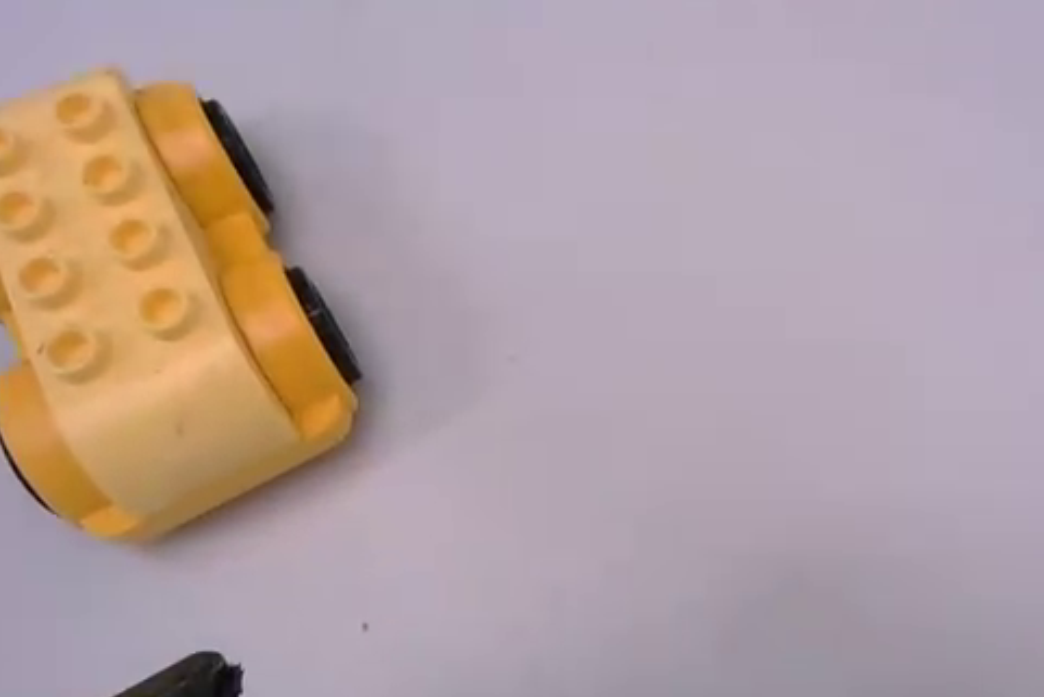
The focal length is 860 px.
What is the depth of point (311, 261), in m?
0.197
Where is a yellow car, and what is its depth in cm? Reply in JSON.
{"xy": [137, 300], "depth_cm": 14.6}
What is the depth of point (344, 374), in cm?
17.1
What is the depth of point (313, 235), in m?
0.199
